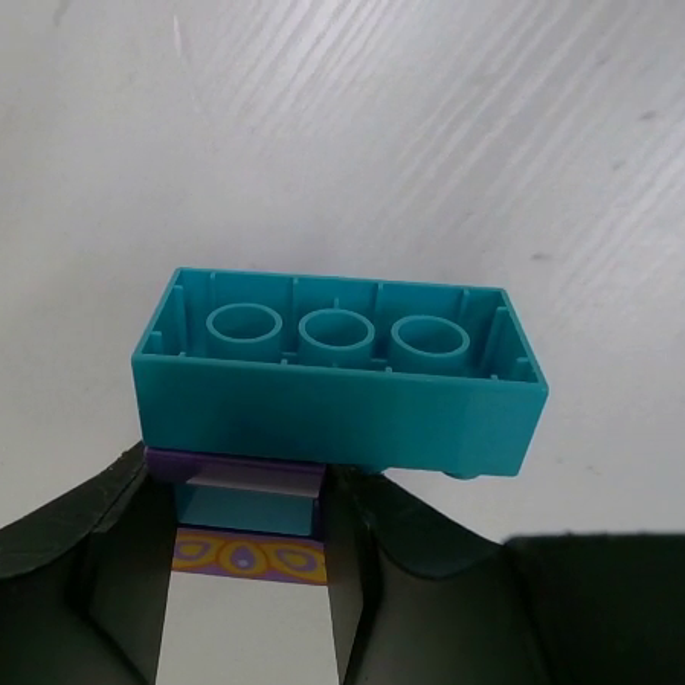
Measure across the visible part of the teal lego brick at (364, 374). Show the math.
Physical size ≈ 6.5 cm
Edges: (131, 358), (547, 387)
Size in the image = sqrt((547 - 131)^2 + (387 - 358)^2) = 417 px
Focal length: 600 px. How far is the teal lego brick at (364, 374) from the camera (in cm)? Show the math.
Depth = focal length * physical size / size in the image = 600 * 6.5 / 417 = 9.4 cm
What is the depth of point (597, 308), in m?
0.165
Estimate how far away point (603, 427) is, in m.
0.176
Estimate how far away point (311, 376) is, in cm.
9.6
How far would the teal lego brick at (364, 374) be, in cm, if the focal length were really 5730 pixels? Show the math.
Depth = focal length * physical size / size in the image = 5730 * 6.5 / 417 = 89.3 cm
